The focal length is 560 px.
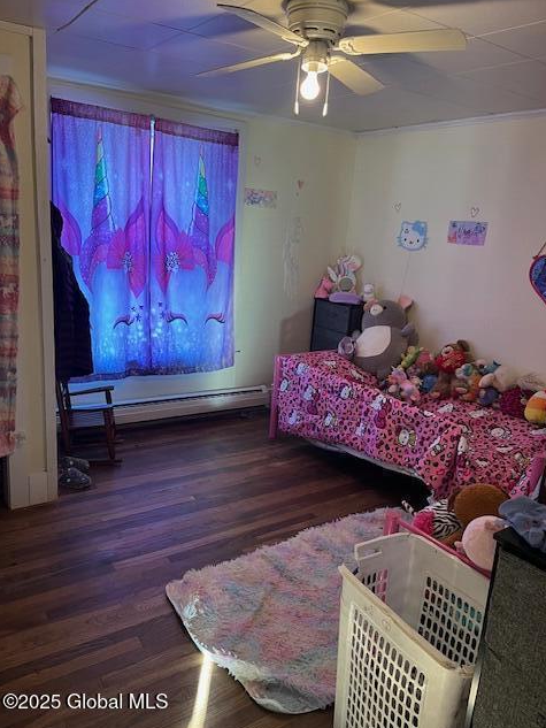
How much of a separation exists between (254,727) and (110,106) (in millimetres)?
3456

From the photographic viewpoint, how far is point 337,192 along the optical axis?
4685 mm

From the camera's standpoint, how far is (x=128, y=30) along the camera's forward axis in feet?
8.00

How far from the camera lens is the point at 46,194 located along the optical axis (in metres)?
2.73

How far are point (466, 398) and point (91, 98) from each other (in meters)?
3.00

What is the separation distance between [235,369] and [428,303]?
1603mm

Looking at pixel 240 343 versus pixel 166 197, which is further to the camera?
pixel 240 343

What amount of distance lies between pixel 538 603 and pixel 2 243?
2541mm

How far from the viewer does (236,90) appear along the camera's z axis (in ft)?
11.2

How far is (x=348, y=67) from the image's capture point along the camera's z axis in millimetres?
2184

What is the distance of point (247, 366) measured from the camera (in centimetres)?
464

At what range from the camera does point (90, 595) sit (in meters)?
2.32

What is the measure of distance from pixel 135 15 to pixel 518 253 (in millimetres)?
2552

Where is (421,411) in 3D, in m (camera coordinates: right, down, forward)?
(0.83, 0.26, 3.13)

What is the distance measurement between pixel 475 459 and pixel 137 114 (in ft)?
9.69

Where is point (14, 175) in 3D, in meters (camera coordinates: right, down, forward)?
(-1.20, -0.87, 2.59)

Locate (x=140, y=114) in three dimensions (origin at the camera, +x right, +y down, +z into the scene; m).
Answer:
(-0.87, -1.63, 3.65)

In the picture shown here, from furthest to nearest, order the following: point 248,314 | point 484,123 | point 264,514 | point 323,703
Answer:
point 248,314 > point 484,123 > point 264,514 > point 323,703

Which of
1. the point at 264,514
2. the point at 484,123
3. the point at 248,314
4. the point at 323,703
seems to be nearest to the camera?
the point at 323,703

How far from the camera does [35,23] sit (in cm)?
247

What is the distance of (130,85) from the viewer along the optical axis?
3.52 m

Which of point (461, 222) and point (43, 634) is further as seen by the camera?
point (461, 222)

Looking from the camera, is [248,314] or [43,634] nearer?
[43,634]
